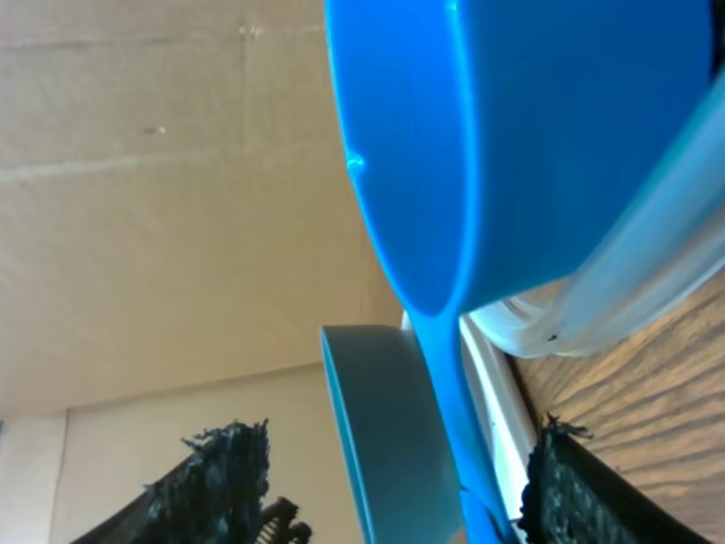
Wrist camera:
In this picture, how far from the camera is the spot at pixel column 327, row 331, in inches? 12.6
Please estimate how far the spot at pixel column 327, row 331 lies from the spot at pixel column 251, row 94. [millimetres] 303
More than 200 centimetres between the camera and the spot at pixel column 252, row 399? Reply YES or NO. NO
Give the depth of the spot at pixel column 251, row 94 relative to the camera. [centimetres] 50.8
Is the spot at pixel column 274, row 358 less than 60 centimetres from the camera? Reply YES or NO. NO
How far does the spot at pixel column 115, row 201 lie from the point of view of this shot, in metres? 0.611
